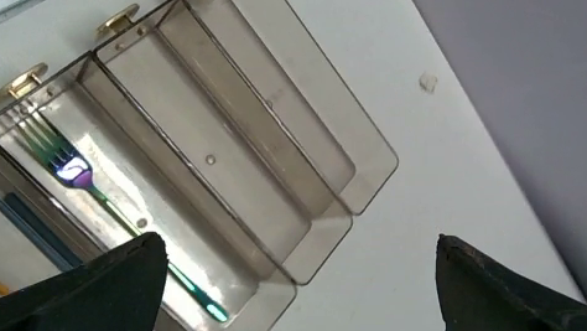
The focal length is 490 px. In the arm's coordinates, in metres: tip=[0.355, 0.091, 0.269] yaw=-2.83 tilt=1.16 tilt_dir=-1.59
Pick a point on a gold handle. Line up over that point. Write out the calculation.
Gold handle: at (30, 79)
Going straight down, the gripper lands at: (98, 259)
Offset right in the image: about -0.059 m
Offset up in the image: about 0.111 m
Image right, in the arm's axes = (cos(yaw), sin(yaw)) = (cos(-2.83), sin(-2.83)) = (-0.952, -0.307)
Image up, in the arm's axes = (-sin(yaw), cos(yaw)) = (0.307, -0.952)
Move = offset right * image right + offset up * image up = -0.059 * (-0.952, -0.307) + 0.111 * (0.307, -0.952) = (0.090, -0.088) m
Target = tip + move = (0.355, 0.091) + (0.090, -0.088) = (0.445, 0.003) m
Distance to move = sqrt(0.090^2 + (-0.088)^2) = 0.126 m
Lined up before moving (within 0.02 m)? 0.126 >= 0.02, so no
